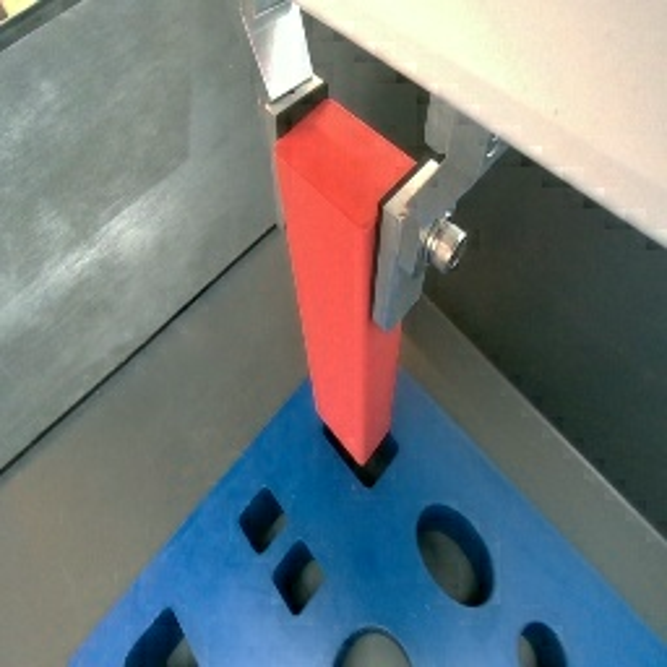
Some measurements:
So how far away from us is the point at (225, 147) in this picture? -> Its depth is about 0.379 m.
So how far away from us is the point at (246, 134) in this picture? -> Its depth is about 0.385 m.
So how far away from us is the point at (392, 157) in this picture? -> Its depth is about 0.116 m.
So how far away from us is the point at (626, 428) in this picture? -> Its depth is about 0.247 m.
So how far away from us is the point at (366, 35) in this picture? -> Its depth is about 0.086 m.
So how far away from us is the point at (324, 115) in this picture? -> Its depth is about 0.126 m.
